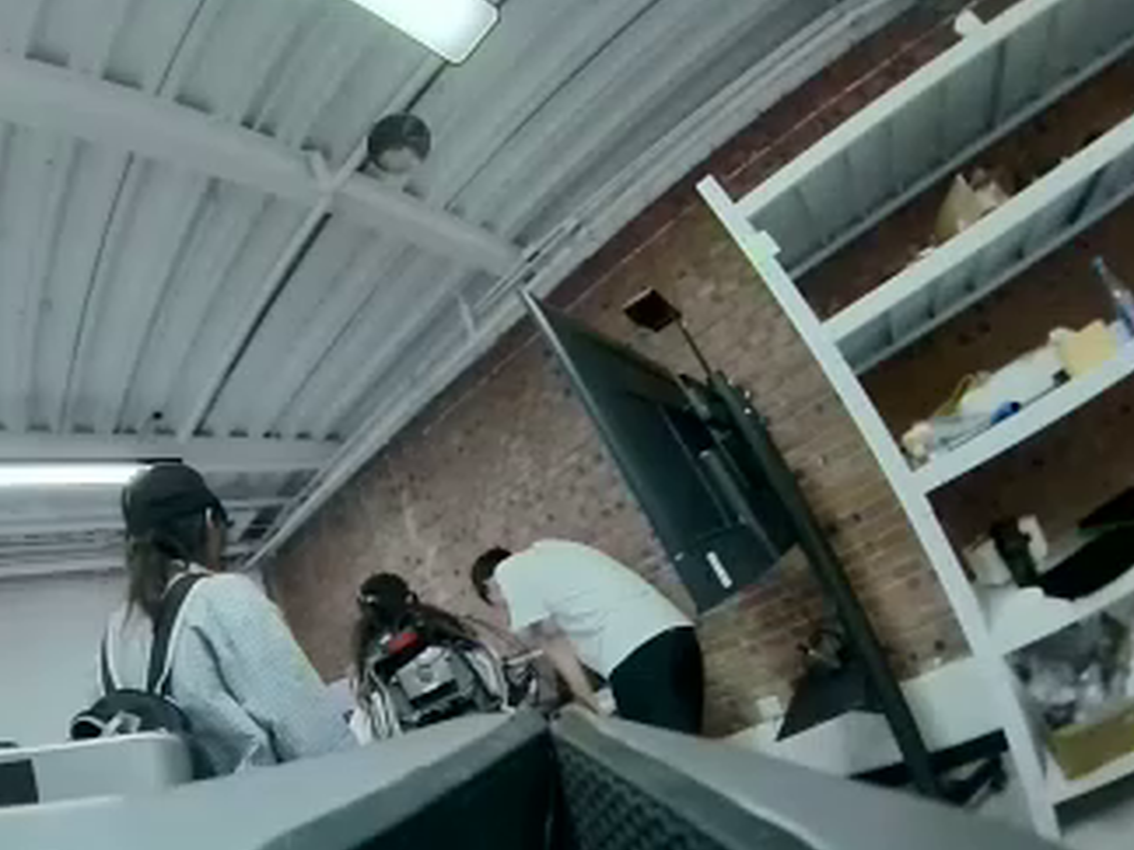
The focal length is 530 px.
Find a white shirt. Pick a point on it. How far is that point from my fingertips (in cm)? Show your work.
Where the fingertips would meet: at (515, 713), depth ≈ 10.7 cm
White shirt: at (568, 585), depth ≈ 170.0 cm
Forward = object depth − fingertip depth = 170.0 − 10.7 = 159.3 cm
Right of the fingertips ≈ 7.4 cm
Down from the fingertips ≈ 34.4 cm
Straight-line distance = √(forward² + right² + down²) = √(159.3² + 7.4² + 34.4²) = 163.1 cm
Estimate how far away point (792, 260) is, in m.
1.736
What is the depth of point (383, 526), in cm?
331.1
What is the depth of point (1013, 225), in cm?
94.2
